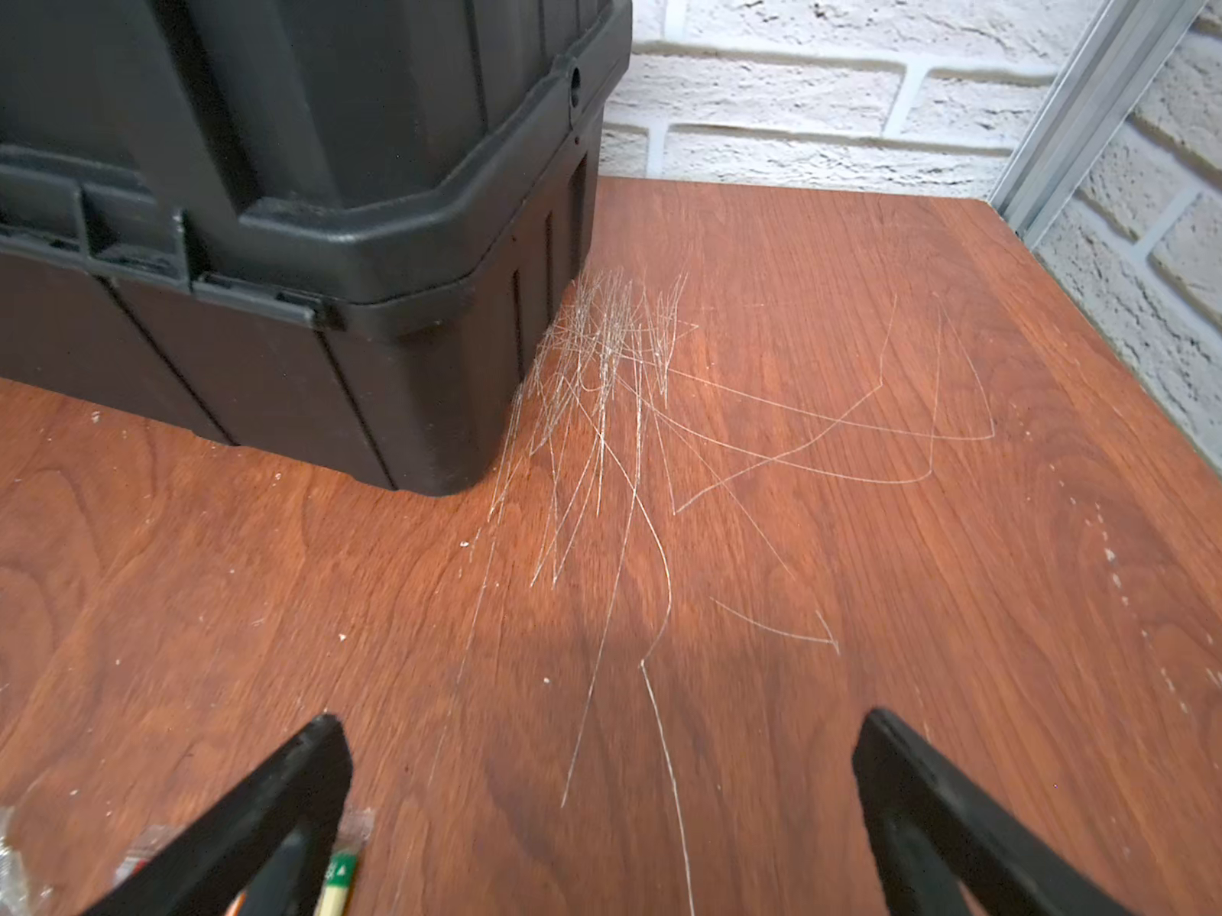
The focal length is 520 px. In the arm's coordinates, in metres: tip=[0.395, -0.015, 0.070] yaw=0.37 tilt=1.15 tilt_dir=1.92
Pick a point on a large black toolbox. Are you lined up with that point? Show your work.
Large black toolbox: at (244, 218)
Going straight down, the gripper lands at: (603, 800)
Gap right in the image ≈ -0.082 m
Gap up in the image ≈ 0.082 m
Image right, in the arm's axes = (cos(yaw), sin(yaw)) = (cos(0.37), sin(0.37)) = (0.932, 0.362)
Image up, in the arm's axes = (-sin(yaw), cos(yaw)) = (-0.362, 0.932)
Move = gap right * image right + gap up * image up = -0.082 * (0.932, 0.362) + 0.082 * (-0.362, 0.932) = (-0.106, 0.047) m
New position = tip + move = (0.395, -0.015) + (-0.106, 0.047) = (0.289, 0.032) m
Distance to move = sqrt((-0.106)^2 + 0.047^2) = 0.116 m
Lined up (within 0.02 m)? 0.116 >= 0.02, so no
